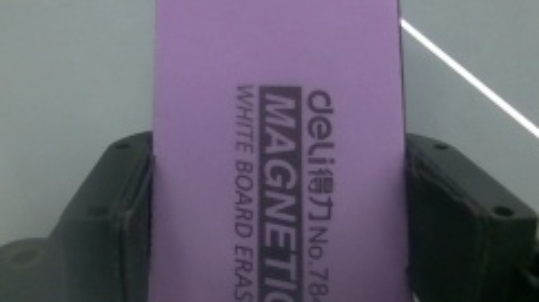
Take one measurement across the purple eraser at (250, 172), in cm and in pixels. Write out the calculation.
True span: about 4.3 cm
Edges: (156, 172), (402, 172)
Span in pixels = 402 - 156 = 246 px
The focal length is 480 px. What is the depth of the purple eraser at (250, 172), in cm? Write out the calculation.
Distance from the camera = focal length * true span / span in pixels = 480 * 4.3 / 246 = 8.4 cm
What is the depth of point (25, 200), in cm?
19.2
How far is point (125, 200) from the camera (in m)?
0.071
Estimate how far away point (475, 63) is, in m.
0.122
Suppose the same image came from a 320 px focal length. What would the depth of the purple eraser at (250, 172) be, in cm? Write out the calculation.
Distance from the camera = focal length * true span / span in pixels = 320 * 4.3 / 246 = 5.6 cm
